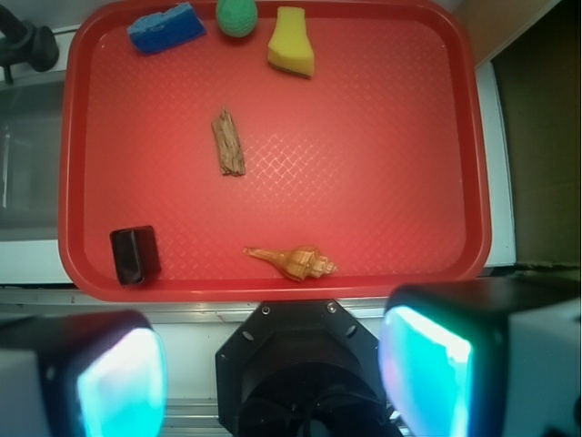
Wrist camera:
- What's the depth to the green ball at pixel (236, 16)? I need it in centimeters. Answer in JSON.
- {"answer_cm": 26.8}
- From the camera's point of view, which is nearer: the black box at pixel (135, 255) or the blue sponge at pixel (165, 27)? Answer in JSON.
- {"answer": "black box"}
- What's the range from the camera to the red tray at pixel (382, 182)? I need it in centimeters. Answer in JSON.
- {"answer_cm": 28.9}
- Taking depth into account, what's the distance between the yellow sponge at pixel (292, 43) and the green ball at pixel (236, 16)? I need it in centimeters. Answer in JSON.
- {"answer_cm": 5.7}
- For this image, determine the depth of the yellow sponge at pixel (292, 43). I need it in centimeters. Answer in JSON.
- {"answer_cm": 27.3}
- From this vantage point, how far off is the point at (398, 93)? I need it in centimeters. Answer in JSON.
- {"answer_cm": 29.6}
